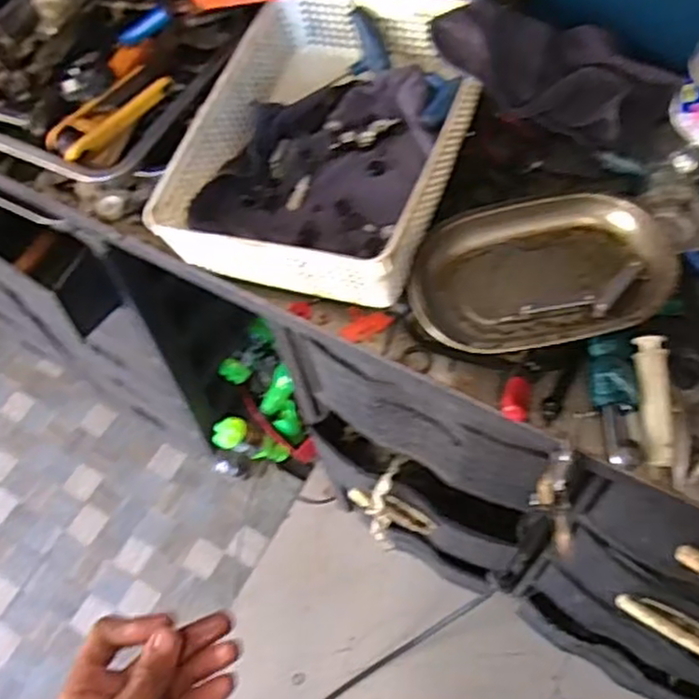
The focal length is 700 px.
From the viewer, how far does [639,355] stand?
23.11 inches

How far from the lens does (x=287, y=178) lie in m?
0.715

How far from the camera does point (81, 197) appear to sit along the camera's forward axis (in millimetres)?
769

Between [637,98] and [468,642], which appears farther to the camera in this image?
[468,642]

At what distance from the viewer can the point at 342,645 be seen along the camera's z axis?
132.6 cm

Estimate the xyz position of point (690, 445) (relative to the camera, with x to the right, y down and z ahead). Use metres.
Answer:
(0.276, 0.078, 0.562)

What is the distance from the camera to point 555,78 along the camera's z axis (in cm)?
68.9

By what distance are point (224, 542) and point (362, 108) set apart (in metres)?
0.975

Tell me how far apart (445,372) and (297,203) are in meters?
0.230

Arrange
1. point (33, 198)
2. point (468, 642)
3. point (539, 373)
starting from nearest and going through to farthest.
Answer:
1. point (539, 373)
2. point (33, 198)
3. point (468, 642)

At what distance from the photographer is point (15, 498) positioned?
150.3 cm

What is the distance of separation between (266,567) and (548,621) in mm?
547

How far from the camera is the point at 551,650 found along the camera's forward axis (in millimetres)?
1259

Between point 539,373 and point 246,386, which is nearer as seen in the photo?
point 539,373

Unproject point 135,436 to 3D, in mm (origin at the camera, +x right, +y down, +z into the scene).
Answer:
(-461, 187, 1511)

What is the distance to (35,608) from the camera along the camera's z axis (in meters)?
1.389

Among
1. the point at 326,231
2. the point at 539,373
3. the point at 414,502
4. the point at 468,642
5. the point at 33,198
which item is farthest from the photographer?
the point at 468,642

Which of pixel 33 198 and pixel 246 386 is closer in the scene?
pixel 33 198

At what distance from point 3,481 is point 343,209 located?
3.923ft

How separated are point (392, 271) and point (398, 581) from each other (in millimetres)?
919

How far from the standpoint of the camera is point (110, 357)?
1.282 metres

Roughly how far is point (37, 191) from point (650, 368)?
0.655 m

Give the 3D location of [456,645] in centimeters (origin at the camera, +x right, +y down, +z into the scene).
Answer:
(19.8, 54.6, 129.2)
